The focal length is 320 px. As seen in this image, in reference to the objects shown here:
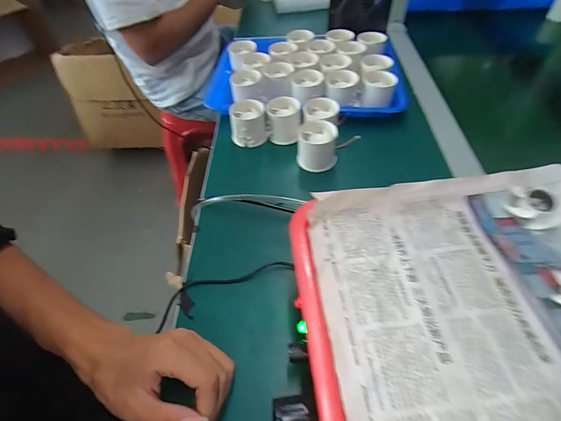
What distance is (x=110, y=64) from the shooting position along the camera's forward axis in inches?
49.95

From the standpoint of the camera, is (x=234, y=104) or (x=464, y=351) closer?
(x=464, y=351)

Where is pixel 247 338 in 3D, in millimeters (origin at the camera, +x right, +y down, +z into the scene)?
(-34, 129, 323)

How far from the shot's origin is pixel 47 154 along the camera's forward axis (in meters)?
1.772

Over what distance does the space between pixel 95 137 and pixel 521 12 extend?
1.637m

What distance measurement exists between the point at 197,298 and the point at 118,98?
4.314 ft

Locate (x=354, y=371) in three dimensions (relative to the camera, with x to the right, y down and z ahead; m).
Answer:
(0.051, 0.110, 0.221)

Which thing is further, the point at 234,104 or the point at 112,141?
the point at 112,141

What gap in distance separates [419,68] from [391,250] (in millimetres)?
821

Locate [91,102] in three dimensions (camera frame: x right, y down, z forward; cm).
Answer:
(-82.3, -47.0, 138.2)

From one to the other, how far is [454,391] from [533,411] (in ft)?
0.147

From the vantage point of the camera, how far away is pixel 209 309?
0.342 metres

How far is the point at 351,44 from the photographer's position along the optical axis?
612 millimetres

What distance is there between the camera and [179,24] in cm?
77.9

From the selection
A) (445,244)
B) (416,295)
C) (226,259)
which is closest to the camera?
(416,295)

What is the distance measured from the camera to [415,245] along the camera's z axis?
0.921ft

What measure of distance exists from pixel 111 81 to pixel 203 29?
610mm

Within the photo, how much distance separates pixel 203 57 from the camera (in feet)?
3.048

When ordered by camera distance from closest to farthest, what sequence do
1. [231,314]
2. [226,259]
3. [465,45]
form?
[231,314]
[226,259]
[465,45]

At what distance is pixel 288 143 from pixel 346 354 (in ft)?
1.128

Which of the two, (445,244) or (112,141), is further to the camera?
(112,141)

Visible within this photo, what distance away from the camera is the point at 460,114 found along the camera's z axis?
3.880 ft

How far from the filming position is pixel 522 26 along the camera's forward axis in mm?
824
